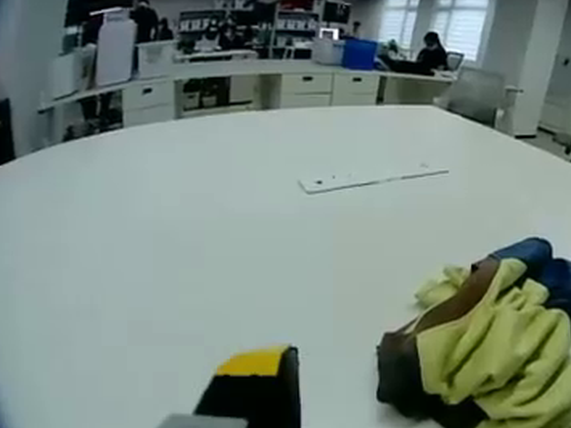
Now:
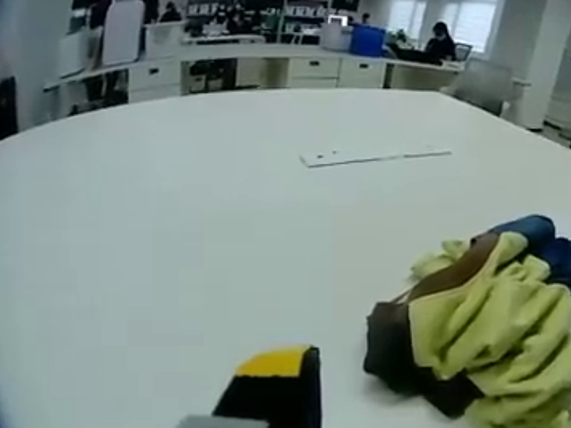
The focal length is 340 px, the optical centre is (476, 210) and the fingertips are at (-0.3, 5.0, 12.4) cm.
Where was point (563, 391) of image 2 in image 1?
[563, 412]
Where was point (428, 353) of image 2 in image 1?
[436, 380]
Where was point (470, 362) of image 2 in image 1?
[476, 389]
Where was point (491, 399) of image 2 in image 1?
[496, 422]
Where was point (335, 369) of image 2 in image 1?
[349, 398]
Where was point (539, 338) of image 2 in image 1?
[540, 363]
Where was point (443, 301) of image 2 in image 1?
[448, 332]
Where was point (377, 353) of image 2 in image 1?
[388, 382]
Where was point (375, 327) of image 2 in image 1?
[385, 357]
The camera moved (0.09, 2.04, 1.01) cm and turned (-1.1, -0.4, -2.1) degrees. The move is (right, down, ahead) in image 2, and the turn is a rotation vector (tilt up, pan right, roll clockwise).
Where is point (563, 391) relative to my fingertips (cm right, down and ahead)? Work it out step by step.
Match in image 1: (563, 412)
Lens distortion: too large to triangulate
Depth ≈ 18.4 cm
Right of the camera ≈ 5.4 cm
Down from the camera ≈ 11.2 cm
From the fingertips = (right, down, depth) - fingertips = (5.4, 11.2, 18.4) - (-0.3, 5.0, 12.4) = (5.7, 6.2, 6.0) cm
Between the fingers? no
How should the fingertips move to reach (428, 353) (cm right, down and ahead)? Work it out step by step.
Match in image 1: (436, 380)
Lens distortion: too large to triangulate
Depth ≈ 21.2 cm
Right of the camera ≈ -3.2 cm
Down from the camera ≈ 9.5 cm
From the fingertips = (right, down, depth) - fingertips = (-3.2, 9.5, 21.2) - (-0.3, 5.0, 12.4) = (-2.9, 4.5, 8.8) cm
Between the fingers? no
